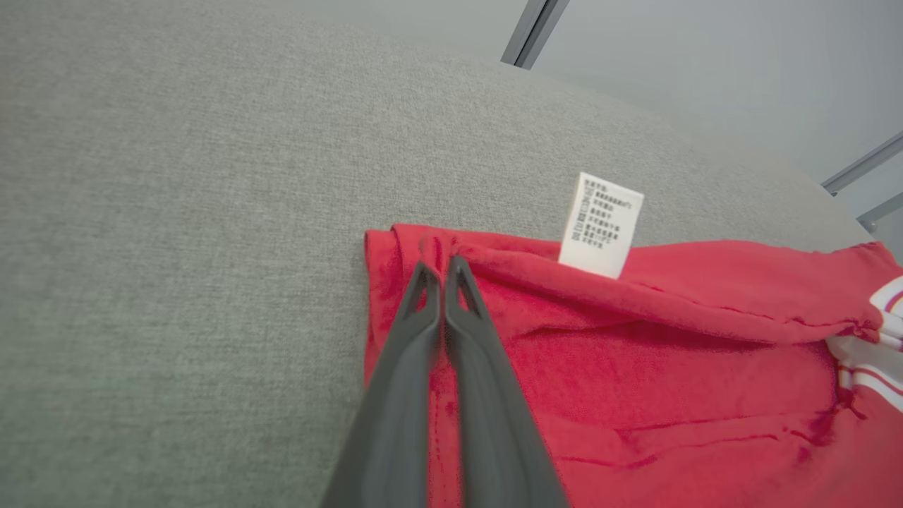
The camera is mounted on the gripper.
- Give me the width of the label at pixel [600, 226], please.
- 0.024 m
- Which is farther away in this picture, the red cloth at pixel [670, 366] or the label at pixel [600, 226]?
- the red cloth
